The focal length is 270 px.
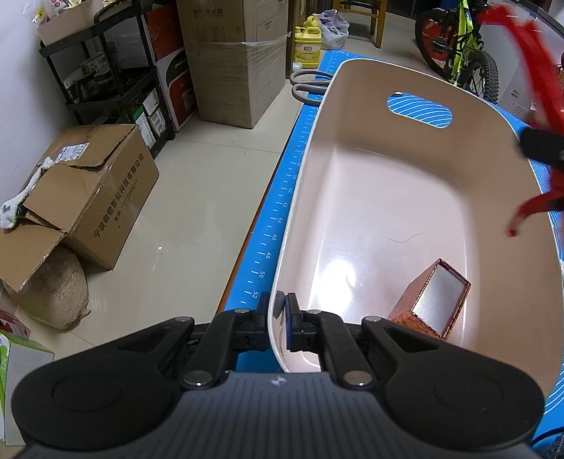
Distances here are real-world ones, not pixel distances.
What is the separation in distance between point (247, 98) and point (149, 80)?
353 millimetres

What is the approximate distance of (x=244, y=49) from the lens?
70.9 cm

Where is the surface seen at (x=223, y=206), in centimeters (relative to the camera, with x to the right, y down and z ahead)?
(-18.3, -7.1, 83.4)

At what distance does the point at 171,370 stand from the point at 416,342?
0.073 metres

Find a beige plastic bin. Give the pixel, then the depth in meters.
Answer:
(406, 184), 0.295 meters

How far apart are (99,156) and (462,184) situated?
0.815 m

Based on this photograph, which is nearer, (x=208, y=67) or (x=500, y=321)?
(x=500, y=321)

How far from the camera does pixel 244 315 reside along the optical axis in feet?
0.343

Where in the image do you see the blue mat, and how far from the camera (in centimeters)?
(274, 229), 26.5 centimeters

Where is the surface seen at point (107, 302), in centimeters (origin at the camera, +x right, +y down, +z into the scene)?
(-51.2, 21.1, 65.9)

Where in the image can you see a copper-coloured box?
[430,304]

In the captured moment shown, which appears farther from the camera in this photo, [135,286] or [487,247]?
[135,286]

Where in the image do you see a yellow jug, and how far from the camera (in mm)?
(307,42), 1138 mm

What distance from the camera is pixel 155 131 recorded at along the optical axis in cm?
87.9

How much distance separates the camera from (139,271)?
714mm

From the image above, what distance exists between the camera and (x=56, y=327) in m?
0.563

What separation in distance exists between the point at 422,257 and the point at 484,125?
171 mm

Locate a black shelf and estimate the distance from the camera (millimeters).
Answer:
(107,79), 640 millimeters

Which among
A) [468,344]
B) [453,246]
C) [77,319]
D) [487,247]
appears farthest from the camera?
[77,319]

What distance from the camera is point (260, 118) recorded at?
1044 mm

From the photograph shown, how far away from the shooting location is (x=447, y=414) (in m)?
0.040

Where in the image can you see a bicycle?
[457,42]

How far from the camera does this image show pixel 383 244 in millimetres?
256
